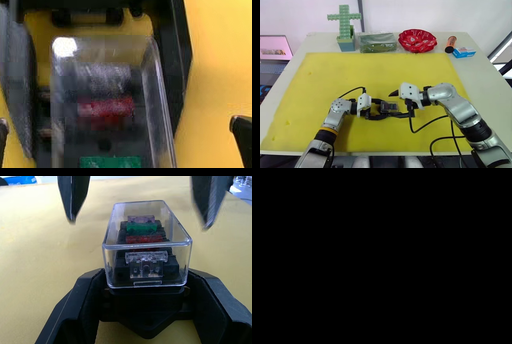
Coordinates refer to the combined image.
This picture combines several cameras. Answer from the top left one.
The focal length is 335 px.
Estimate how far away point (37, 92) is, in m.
0.146
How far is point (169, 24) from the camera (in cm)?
14.6
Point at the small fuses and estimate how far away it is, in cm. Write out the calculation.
Pixel: (107, 163)
Opposite edges: (79, 166), (141, 166)
Span in pixels = 141 − 79 = 62 px
Actual span ≈ 2.2 cm
Depth = focal length × actual span / span in pixels = 335 × 2.2 / 62 = 11.9 cm
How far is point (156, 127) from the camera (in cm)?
13.1
